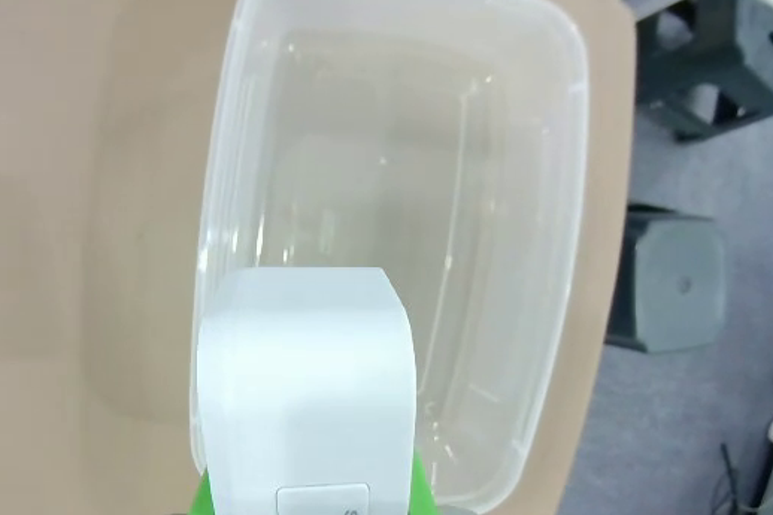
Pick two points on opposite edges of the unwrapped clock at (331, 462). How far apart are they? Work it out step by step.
Actual span ≈ 4.3 cm
Edges: (203, 462), (411, 462)
Span in the image = 411 − 203 = 208 px
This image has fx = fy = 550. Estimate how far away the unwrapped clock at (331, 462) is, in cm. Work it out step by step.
Depth = focal length × actual span / span in the image = 550 × 4.3 / 208 = 11.4 cm
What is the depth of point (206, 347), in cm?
10.5
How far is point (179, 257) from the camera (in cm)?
39.2
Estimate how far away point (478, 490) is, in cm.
33.6
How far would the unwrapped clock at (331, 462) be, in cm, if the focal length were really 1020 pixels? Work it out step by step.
Depth = focal length × actual span / span in the image = 1020 × 4.3 / 208 = 21.1 cm
